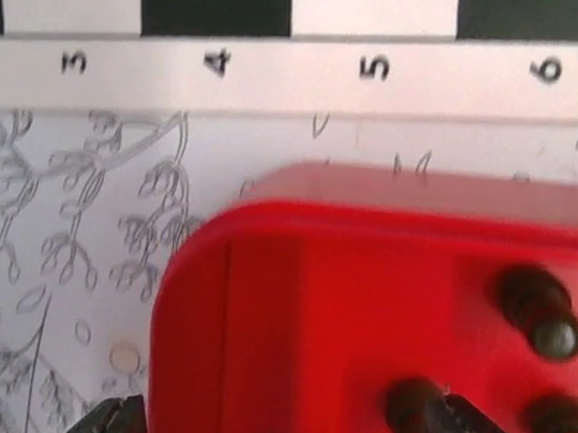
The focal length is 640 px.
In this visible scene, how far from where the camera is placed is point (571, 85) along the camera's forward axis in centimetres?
13.9

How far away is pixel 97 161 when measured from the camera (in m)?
0.163

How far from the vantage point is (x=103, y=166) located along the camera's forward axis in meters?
0.162

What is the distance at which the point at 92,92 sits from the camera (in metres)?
0.157

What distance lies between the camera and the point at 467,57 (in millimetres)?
142

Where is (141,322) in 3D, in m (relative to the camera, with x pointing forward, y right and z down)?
(0.170, -0.040, 0.028)

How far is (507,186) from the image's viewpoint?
0.463 feet

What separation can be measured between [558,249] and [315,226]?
0.036 metres

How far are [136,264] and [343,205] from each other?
84 millimetres

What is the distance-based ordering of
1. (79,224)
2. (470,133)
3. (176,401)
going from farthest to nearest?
(79,224), (470,133), (176,401)

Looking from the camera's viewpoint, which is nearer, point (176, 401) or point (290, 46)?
point (176, 401)

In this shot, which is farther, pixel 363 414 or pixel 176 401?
pixel 363 414

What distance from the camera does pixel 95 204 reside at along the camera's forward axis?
165mm

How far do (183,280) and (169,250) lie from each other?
0.062m

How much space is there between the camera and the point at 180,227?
0.163 meters

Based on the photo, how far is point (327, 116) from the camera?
0.495 feet

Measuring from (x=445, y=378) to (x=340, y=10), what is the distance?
3.58 inches

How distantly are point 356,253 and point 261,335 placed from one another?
33mm

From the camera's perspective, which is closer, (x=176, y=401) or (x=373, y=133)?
(x=176, y=401)

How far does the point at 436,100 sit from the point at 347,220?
6.0 centimetres

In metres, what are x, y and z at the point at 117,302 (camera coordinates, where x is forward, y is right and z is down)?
(0.170, -0.046, 0.023)

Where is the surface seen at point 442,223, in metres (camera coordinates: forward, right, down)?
(0.098, 0.024, 0.001)

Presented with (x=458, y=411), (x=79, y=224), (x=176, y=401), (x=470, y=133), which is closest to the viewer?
(x=458, y=411)
